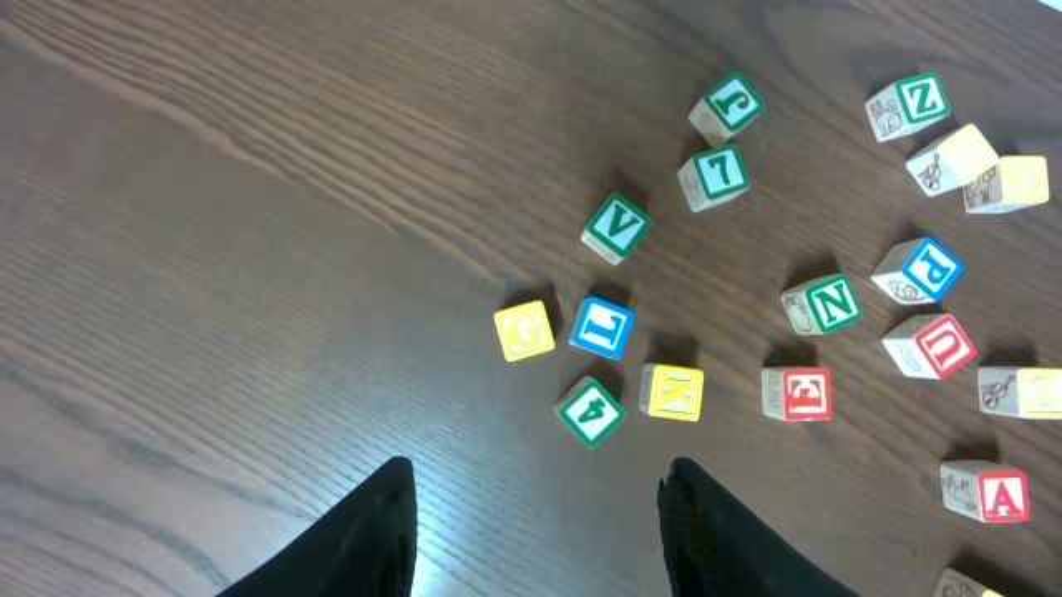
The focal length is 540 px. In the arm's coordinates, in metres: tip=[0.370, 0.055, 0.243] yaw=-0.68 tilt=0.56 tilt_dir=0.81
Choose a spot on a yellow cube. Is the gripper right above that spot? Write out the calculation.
Yellow cube: at (525, 334)
Spot straight below the gripper: (512, 393)
Gap right in the image ~ 0.007 m
Gap up in the image ~ 0.036 m
Image right, in the arm's axes = (cos(yaw), sin(yaw)) = (cos(-0.68), sin(-0.68)) = (0.778, -0.629)
Image up, in the arm's axes = (-sin(yaw), cos(yaw)) = (0.629, 0.778)
Move = gap right * image right + gap up * image up = 0.007 * (0.778, -0.629) + 0.036 * (0.629, 0.778) = (0.028, 0.024) m
Goal = tip + move = (0.370, 0.055) + (0.028, 0.024) = (0.398, 0.079) m
Length of the move = sqrt(0.028**2 + 0.024**2) = 0.037 m
Lined up (within 0.02 m)? 0.037 >= 0.02, so no
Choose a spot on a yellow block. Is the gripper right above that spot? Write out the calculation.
Yellow block: at (968, 155)
Spot straight below the gripper: (512, 393)
Gap right in the image ~ 0.283 m
Gap up in the image ~ 0.151 m
Image right, in the arm's axes = (cos(yaw), sin(yaw)) = (cos(-0.68), sin(-0.68)) = (0.778, -0.629)
Image up, in the arm's axes = (-sin(yaw), cos(yaw)) = (0.629, 0.778)
Move = gap right * image right + gap up * image up = 0.283 * (0.778, -0.629) + 0.151 * (0.629, 0.778) = (0.315, -0.061) m
Goal = tip + move = (0.370, 0.055) + (0.315, -0.061) = (0.685, -0.006) m
Length of the move = sqrt(0.315**2 + (-0.061)**2) = 0.321 m
Lined up (within 0.02 m)? 0.321 >= 0.02, so no
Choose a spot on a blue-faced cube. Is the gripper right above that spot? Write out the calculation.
Blue-faced cube: at (920, 271)
Spot straight below the gripper: (512, 393)
Gap right in the image ~ 0.248 m
Gap up in the image ~ 0.078 m
Image right, in the arm's axes = (cos(yaw), sin(yaw)) = (cos(-0.68), sin(-0.68)) = (0.778, -0.629)
Image up, in the arm's axes = (-sin(yaw), cos(yaw)) = (0.629, 0.778)
Move = gap right * image right + gap up * image up = 0.248 * (0.778, -0.629) + 0.078 * (0.629, 0.778) = (0.242, -0.095) m
Goal = tip + move = (0.370, 0.055) + (0.242, -0.095) = (0.612, -0.040) m
Length of the move = sqrt(0.242**2 + (-0.095)**2) = 0.260 m
Lined up (within 0.02 m)? 0.260 >= 0.02, so no
